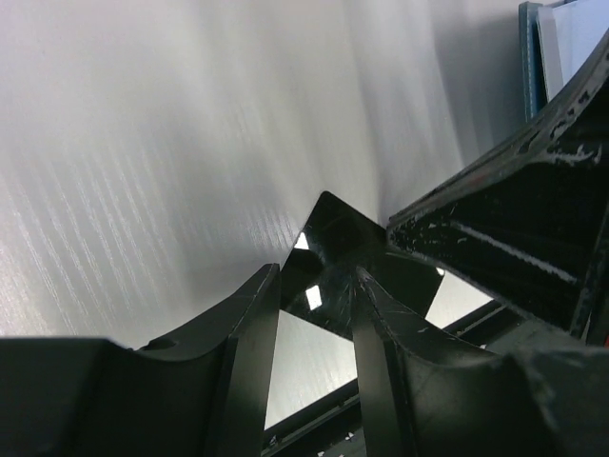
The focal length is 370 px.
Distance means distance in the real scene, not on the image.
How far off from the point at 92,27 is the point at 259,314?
0.339 feet

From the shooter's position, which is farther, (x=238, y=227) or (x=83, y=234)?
(x=238, y=227)

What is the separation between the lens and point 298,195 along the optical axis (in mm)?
153

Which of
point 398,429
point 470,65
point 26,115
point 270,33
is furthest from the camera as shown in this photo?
point 470,65

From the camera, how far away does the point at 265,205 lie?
0.147 m

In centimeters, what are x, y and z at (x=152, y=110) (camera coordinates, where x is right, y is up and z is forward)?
(-5.3, 4.0, 12.6)

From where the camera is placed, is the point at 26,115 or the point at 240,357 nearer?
the point at 240,357

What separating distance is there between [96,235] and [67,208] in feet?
0.040

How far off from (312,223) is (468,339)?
122mm

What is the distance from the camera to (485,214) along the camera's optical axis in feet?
0.424

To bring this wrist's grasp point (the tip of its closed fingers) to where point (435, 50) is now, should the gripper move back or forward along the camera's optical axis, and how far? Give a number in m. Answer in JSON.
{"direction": "forward", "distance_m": 0.028}

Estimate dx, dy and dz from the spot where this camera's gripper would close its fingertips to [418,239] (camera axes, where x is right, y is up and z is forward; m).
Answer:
(0.045, 0.015, 0.008)

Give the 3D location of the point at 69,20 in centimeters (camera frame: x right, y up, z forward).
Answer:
(-7.4, 6.4, 11.3)

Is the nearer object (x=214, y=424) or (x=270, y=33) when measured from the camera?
(x=214, y=424)

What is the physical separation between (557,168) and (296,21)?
107 mm

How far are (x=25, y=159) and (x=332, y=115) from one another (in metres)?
0.109

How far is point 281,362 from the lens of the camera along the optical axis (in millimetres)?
158

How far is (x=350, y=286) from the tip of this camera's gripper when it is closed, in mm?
28

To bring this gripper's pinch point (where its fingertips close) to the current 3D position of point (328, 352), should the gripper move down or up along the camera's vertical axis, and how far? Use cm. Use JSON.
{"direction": "down", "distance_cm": 3.7}

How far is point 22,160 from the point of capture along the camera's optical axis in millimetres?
111

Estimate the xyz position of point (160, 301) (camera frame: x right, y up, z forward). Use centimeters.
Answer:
(-5.4, -2.6, 13.3)

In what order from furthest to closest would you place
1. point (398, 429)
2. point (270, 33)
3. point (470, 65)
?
point (470, 65)
point (270, 33)
point (398, 429)

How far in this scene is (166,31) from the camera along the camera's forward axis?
0.410 feet

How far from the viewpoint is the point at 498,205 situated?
0.406 feet

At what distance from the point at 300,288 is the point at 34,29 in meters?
0.125

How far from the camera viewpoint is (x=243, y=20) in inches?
5.35

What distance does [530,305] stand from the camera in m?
0.130
